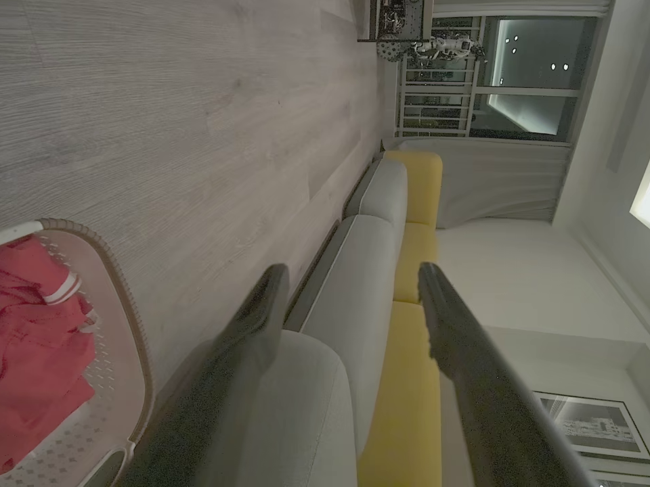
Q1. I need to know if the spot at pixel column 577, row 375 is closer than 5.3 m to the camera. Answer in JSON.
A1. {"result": true}

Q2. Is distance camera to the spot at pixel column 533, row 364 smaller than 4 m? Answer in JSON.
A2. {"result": true}

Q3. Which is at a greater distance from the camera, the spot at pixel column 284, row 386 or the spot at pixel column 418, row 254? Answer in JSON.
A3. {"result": "spot at pixel column 418, row 254"}

